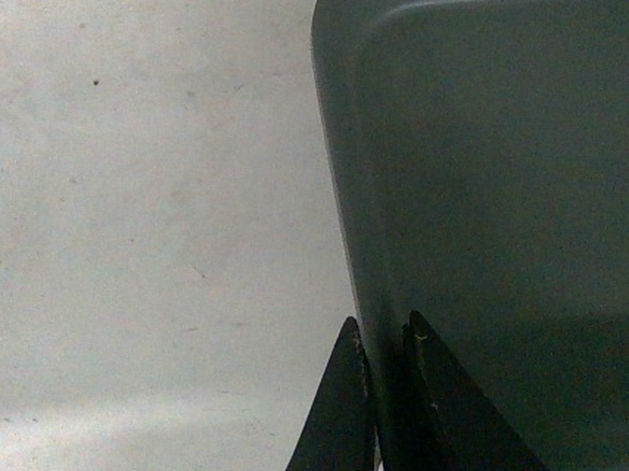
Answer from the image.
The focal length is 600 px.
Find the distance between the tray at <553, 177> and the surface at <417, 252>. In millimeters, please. ~35 millimeters
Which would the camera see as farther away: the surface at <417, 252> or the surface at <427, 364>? It would be the surface at <417, 252>.
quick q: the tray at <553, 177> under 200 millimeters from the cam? yes
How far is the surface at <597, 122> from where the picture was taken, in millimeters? 128 millimeters from the camera.
